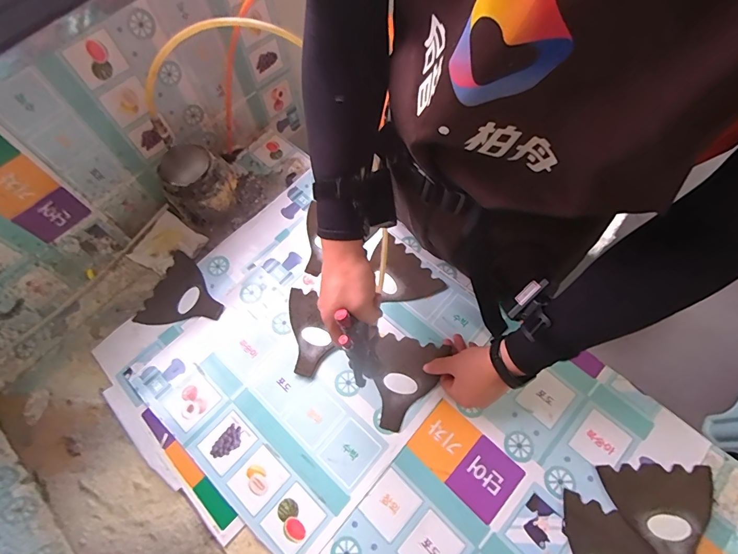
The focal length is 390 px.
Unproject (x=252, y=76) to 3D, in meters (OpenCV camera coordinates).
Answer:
(-0.217, -0.372, 0.726)

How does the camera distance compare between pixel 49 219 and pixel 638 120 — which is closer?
pixel 638 120

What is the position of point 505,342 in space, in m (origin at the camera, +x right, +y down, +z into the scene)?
(0.170, 0.082, 0.487)

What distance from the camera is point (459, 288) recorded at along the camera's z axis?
641mm

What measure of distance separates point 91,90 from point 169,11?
15.7 cm

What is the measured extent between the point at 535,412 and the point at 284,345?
38.4cm

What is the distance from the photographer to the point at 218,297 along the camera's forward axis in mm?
653

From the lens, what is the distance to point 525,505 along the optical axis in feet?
1.666

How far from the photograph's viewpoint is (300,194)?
2.433ft

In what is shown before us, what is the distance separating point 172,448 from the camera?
550 mm

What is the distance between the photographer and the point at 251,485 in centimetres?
52.5

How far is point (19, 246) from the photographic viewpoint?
58.6 cm

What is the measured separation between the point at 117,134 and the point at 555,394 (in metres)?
0.763

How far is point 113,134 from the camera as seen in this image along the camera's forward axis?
599 millimetres

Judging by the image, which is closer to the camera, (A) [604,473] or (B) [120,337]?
(A) [604,473]

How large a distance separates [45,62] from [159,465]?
1.784ft

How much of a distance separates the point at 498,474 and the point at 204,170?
650mm

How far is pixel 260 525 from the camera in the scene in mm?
506

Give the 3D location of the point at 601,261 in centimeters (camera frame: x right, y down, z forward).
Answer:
(25.2, -1.7, 42.5)

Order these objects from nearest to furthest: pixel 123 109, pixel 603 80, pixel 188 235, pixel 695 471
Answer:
pixel 603 80 → pixel 695 471 → pixel 123 109 → pixel 188 235

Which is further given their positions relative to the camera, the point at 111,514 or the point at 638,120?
the point at 111,514

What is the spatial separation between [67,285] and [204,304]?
0.248 m

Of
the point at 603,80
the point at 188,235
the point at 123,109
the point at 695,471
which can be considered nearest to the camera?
the point at 603,80
